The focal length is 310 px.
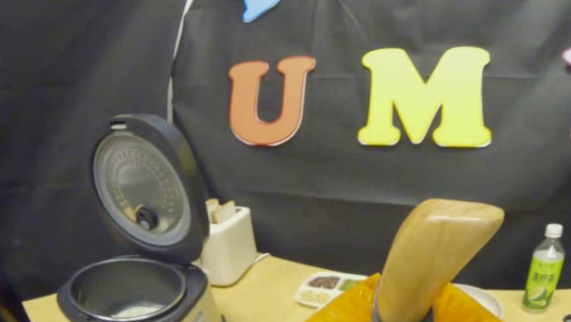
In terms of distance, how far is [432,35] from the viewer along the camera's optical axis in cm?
69.2

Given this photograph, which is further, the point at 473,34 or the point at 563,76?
the point at 473,34

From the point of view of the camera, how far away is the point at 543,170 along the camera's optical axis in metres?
0.53

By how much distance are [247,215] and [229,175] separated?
25.1 centimetres

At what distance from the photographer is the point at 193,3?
107.5 cm

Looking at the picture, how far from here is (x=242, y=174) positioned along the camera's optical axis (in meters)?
0.98

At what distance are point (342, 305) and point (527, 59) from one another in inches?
31.79

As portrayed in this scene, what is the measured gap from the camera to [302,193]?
886 millimetres

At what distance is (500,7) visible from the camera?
575 millimetres

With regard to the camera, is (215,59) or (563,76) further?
(215,59)

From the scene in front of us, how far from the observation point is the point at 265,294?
2.081 ft

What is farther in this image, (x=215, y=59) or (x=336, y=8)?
(x=215, y=59)

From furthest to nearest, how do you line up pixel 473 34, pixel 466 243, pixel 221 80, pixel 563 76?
pixel 221 80
pixel 473 34
pixel 563 76
pixel 466 243

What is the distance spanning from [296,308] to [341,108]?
0.60 meters

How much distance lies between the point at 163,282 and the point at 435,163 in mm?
675

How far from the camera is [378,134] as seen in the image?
0.78 metres

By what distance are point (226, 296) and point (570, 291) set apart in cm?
78.8

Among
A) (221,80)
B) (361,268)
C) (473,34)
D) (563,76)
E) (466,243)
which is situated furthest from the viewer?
(221,80)

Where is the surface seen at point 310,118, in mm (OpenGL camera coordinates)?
(71, 139, -878)

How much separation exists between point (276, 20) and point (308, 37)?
0.16 meters

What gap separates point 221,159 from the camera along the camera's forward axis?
1016 millimetres

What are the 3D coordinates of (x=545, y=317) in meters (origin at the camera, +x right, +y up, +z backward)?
(0.459, -0.364, -0.346)

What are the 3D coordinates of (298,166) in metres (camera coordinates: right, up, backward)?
(0.038, -0.019, -0.894)
